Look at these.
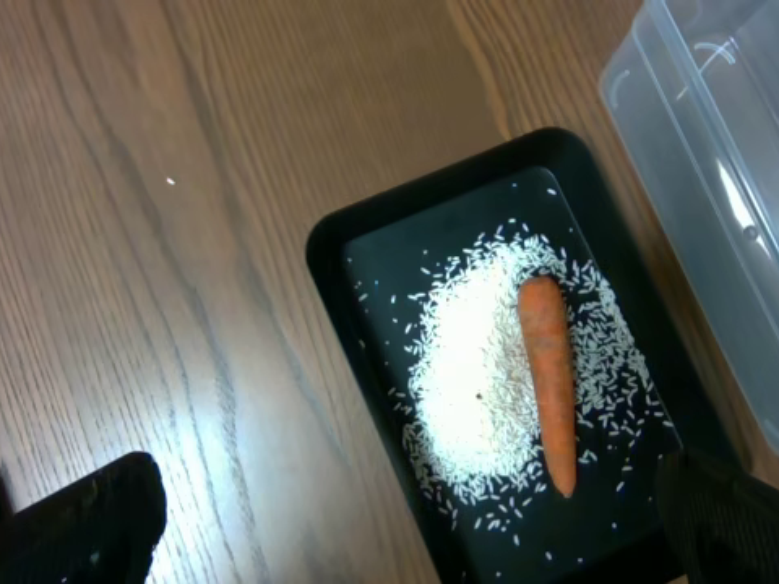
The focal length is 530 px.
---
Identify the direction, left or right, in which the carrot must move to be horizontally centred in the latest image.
Left
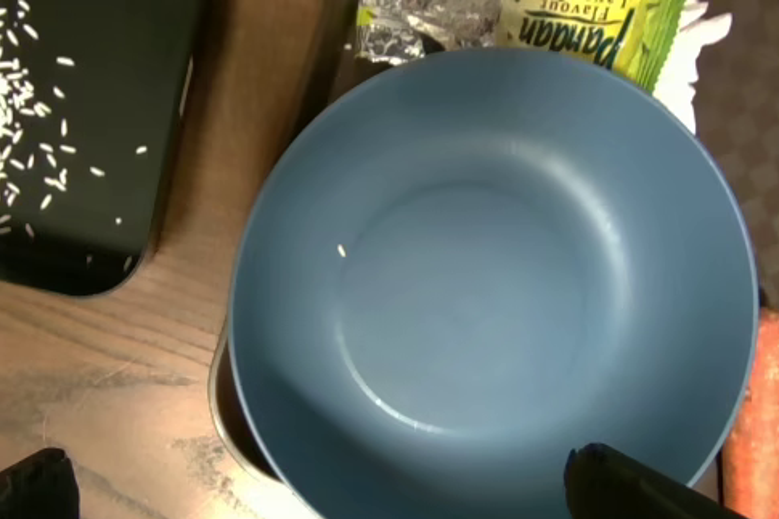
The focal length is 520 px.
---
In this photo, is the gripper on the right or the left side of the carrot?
Left
